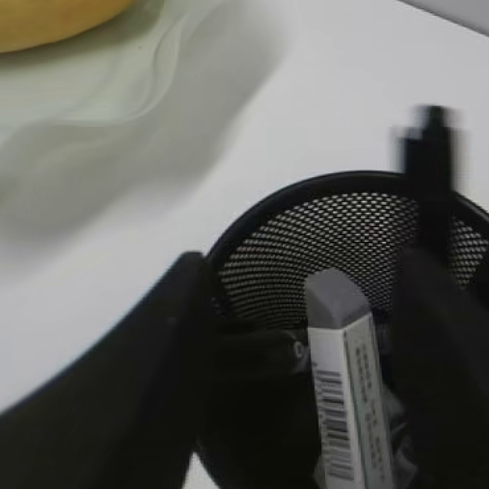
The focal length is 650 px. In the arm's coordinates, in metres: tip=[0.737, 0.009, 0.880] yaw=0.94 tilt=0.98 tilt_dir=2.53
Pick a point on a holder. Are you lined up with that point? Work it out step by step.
Holder: pixel (282, 204)
Where the gripper would land if lowered vertically: (312, 417)
Gap right in the picture: about -0.006 m
Gap up in the picture: about 0.035 m
Picture right, in the arm's axes = (cos(yaw), sin(yaw)) = (cos(0.94), sin(0.94)) = (0.590, 0.808)
Picture up, in the arm's axes = (-sin(yaw), cos(yaw)) = (-0.808, 0.590)
Move = gap right * picture right + gap up * picture up = -0.006 * (0.590, 0.808) + 0.035 * (-0.808, 0.590) = (-0.032, 0.016) m
New position = tip + move = (0.737, 0.009) + (-0.032, 0.016) = (0.705, 0.025) m
Length of the move = sqrt((-0.032)^2 + 0.016^2) = 0.036 m
Lined up (within 0.02 m)? 0.036 >= 0.02, so no
